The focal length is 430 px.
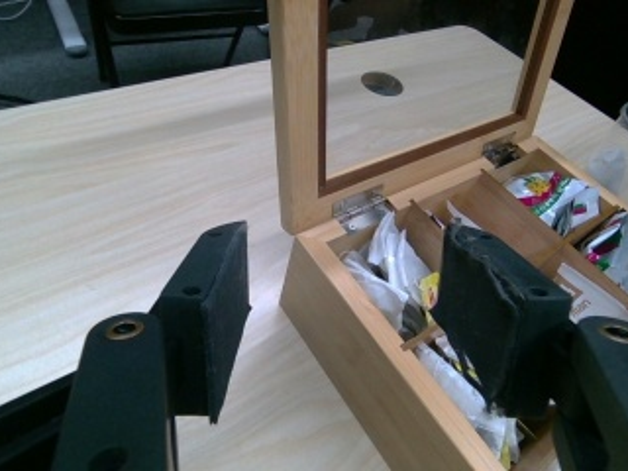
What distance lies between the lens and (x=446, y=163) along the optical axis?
0.928 feet

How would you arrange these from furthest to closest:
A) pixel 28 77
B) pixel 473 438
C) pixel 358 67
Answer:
pixel 28 77
pixel 358 67
pixel 473 438

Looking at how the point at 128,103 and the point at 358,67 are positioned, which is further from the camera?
the point at 128,103

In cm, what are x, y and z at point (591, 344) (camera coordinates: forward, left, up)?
(6.4, -4.2, -1.6)

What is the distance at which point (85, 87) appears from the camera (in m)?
1.373

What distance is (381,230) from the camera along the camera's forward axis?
24.3cm

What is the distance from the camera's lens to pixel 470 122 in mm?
292

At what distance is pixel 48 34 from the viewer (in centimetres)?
152.1

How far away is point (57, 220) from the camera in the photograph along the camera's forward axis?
0.297 metres

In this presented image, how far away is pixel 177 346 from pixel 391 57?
0.201 m

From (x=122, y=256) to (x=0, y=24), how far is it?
175.1 centimetres

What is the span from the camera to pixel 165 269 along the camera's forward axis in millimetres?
288

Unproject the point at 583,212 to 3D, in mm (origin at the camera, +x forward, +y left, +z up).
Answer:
(300, -190, 16)

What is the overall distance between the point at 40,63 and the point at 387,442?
5.481 ft

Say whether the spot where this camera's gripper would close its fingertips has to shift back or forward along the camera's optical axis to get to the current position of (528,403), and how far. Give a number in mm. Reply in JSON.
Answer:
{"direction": "back", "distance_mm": 37}

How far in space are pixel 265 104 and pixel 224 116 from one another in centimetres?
4.7

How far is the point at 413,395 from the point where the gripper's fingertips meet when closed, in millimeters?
105

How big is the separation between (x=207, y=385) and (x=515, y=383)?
0.055 m

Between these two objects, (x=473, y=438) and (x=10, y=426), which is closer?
(x=10, y=426)

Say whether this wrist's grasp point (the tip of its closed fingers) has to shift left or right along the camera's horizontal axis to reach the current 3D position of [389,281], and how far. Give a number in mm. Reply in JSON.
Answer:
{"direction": "right", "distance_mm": 31}

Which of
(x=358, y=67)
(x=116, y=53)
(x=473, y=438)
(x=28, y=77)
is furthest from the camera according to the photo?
(x=116, y=53)

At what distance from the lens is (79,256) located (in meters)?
0.282

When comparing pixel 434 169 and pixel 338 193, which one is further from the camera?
pixel 434 169

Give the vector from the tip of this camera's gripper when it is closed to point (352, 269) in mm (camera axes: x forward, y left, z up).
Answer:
(113, -12, -11)

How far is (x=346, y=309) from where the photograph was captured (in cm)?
21.2

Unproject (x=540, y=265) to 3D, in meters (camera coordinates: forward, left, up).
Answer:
(0.263, -0.140, -0.019)

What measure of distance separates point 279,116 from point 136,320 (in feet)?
0.481
